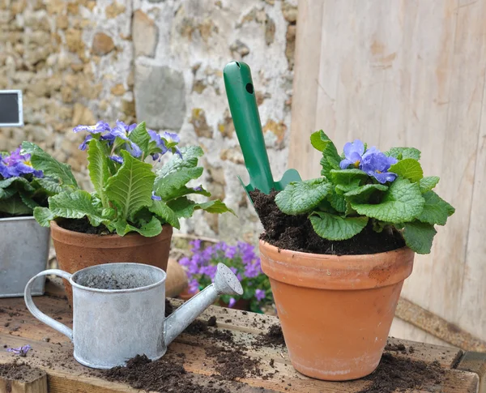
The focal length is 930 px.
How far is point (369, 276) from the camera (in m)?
0.89
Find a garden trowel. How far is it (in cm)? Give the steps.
Location: (250, 130)
Endpoints: (231, 63), (268, 193)
Size in pixels = sqrt((268 - 231)**2 + (193 - 63)**2) = 135 px
True size ~ 14.6 cm
Distance from the camera = focal length * true size / size in pixels = 930 * 14.6 / 135 = 100.6 cm
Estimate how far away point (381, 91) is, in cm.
138.7
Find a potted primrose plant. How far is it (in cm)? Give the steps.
Location: (346, 252)
Endpoints: (309, 376), (377, 150)
Size in pixels = sqrt((377 - 309)**2 + (376 - 150)**2) = 236 px
True size ~ 23.0 cm
Distance from the camera = focal length * true size / size in pixels = 930 * 23.0 / 236 = 90.6 cm
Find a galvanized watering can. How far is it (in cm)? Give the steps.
Location: (126, 310)
Endpoints: (37, 318), (241, 292)
Size in pixels = sqrt((241 - 37)**2 + (318 - 292)**2) = 206 px
True size ~ 21.1 cm
Distance from the camera = focal length * true size / size in pixels = 930 * 21.1 / 206 = 95.3 cm
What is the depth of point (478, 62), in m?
1.20
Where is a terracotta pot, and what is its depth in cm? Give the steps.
Location: (336, 307)
Endpoints: (262, 268), (388, 331)
Size in pixels = sqrt((388 - 262)**2 + (331 - 268)**2) = 141 px
True size ~ 13.9 cm
Distance from the camera = focal length * true size / size in pixels = 930 * 13.9 / 141 = 91.7 cm
